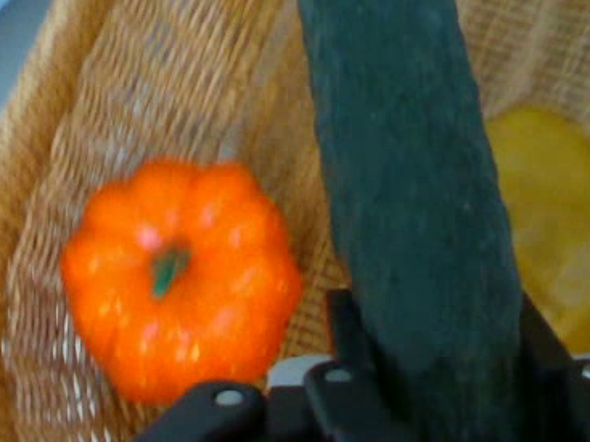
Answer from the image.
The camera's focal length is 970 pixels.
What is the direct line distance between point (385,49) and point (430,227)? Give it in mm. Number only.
30
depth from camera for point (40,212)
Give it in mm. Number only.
334
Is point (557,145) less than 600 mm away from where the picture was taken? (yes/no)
Yes.
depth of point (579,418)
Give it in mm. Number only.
124
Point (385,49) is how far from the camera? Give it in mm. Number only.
155
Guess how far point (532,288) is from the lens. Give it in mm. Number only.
288
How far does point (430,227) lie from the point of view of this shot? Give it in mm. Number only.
150
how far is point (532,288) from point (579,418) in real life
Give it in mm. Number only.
168
